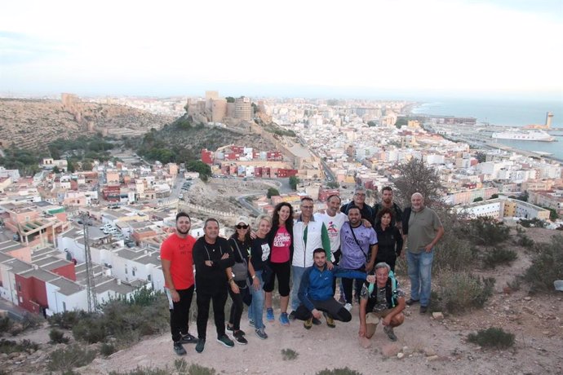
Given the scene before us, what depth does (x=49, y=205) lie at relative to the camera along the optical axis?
19.3 metres

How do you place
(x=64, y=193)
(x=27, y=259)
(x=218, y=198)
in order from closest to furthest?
(x=27, y=259)
(x=64, y=193)
(x=218, y=198)

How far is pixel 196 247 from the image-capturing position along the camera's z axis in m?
3.10

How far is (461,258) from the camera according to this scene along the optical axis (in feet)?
16.5

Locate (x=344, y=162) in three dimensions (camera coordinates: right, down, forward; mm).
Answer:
(6949, -2735, 48188)

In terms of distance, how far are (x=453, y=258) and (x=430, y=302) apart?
133 centimetres

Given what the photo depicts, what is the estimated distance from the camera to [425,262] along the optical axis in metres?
3.75

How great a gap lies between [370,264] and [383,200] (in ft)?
1.98

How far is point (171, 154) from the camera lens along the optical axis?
37281 mm

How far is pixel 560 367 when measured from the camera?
296cm

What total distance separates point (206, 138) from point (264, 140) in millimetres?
5874

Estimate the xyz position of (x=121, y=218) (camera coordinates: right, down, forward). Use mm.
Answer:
(-6513, 1276, 17812)

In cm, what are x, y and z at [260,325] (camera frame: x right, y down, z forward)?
(-17, 112, 354)

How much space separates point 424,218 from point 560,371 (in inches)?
55.4

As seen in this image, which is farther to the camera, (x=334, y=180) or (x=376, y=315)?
(x=334, y=180)

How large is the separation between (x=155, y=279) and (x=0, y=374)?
300 inches

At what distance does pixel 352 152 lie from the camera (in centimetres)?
5941

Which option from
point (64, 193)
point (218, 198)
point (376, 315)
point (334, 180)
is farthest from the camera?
point (334, 180)

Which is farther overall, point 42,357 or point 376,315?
point 42,357

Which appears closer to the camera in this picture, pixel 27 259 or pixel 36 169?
pixel 27 259

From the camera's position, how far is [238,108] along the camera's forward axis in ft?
151

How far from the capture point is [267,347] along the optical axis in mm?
3402

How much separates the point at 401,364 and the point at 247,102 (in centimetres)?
4437
